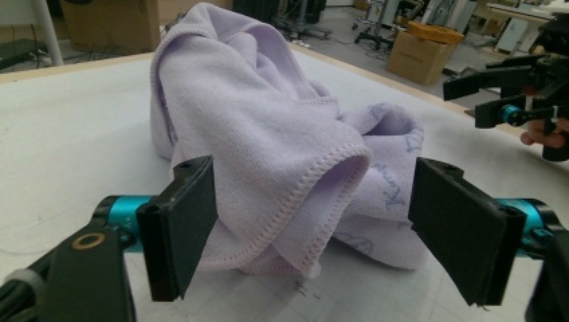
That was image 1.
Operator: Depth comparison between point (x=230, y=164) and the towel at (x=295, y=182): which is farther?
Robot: point (x=230, y=164)
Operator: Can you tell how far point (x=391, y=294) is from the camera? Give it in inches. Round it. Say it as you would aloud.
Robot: seven inches
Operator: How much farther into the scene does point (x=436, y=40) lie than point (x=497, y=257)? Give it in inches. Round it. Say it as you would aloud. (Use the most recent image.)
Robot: ninety-five inches
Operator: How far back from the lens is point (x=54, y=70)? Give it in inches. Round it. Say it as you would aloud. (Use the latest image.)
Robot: thirteen inches
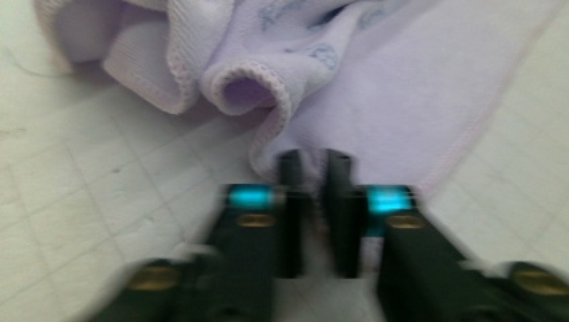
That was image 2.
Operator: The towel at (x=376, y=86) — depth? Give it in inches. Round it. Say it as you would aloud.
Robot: five inches
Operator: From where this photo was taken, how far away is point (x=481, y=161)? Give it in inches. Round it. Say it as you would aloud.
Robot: five inches
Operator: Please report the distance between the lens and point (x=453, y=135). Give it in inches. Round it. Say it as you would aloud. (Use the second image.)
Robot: five inches
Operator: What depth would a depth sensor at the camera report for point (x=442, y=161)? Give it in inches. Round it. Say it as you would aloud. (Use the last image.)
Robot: four inches
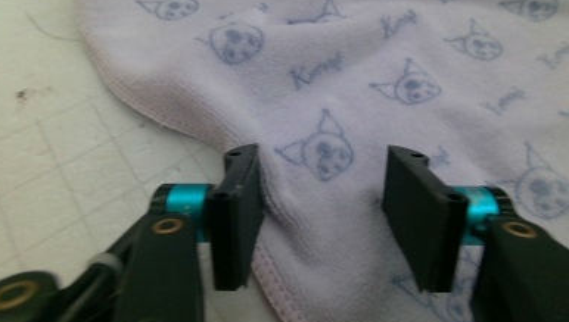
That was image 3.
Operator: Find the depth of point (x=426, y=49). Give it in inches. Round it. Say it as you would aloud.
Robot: six inches
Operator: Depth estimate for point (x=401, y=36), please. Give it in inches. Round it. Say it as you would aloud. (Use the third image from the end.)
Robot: one hundred two inches
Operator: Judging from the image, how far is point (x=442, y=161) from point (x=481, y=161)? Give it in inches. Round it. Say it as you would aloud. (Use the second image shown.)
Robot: one inch
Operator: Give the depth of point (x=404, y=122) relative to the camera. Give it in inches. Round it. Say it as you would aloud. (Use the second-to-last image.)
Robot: five inches
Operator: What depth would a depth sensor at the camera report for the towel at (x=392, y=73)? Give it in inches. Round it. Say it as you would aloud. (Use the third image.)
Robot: six inches
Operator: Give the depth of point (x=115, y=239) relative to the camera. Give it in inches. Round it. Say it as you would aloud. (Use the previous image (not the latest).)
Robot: four inches
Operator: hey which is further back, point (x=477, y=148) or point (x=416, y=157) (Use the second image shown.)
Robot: point (x=477, y=148)
